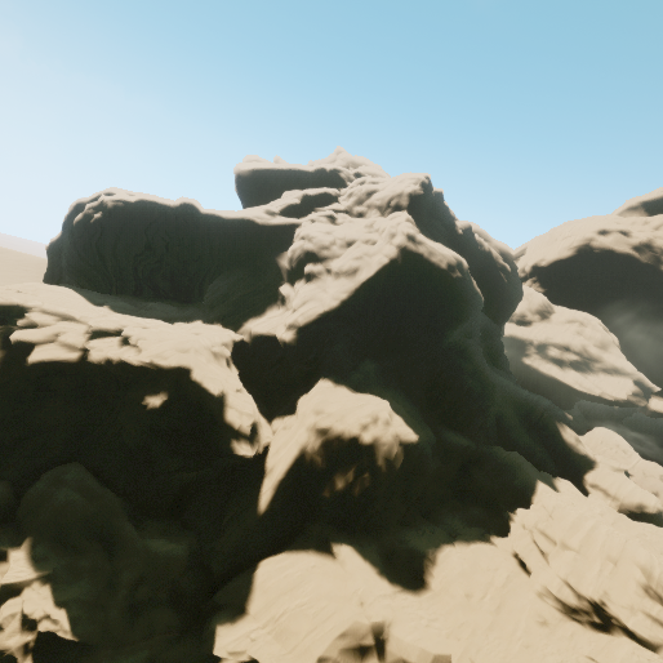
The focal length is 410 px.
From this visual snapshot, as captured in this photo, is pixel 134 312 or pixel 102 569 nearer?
pixel 102 569

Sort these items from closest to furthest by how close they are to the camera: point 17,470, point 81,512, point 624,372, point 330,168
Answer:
point 81,512
point 17,470
point 330,168
point 624,372

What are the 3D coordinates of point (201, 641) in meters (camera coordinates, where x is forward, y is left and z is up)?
(23.13, 6.94, -16.43)

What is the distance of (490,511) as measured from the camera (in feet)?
107

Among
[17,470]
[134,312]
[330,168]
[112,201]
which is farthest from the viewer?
[330,168]

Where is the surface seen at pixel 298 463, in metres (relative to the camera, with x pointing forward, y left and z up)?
(28.85, 2.27, -8.90)

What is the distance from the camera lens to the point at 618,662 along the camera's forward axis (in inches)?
832

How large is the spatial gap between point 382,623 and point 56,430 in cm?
2374

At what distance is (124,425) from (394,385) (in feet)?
71.8

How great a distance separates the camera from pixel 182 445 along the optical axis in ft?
89.6

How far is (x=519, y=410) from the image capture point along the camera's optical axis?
4931cm

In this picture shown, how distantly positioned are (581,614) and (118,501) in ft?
90.6

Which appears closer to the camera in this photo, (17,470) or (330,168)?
(17,470)

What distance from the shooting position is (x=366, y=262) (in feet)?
136

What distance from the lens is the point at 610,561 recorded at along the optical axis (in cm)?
2597

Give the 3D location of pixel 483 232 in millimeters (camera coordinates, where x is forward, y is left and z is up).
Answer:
(70459, -26027, 17208)

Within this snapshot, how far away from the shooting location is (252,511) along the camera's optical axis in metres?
27.4

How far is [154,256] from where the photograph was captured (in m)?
46.5

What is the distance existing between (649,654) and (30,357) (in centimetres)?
3900

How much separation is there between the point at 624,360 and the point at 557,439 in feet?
145

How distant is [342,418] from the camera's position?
1196 inches

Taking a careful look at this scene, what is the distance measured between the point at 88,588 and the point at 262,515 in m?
9.80

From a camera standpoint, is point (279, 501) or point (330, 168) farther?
point (330, 168)
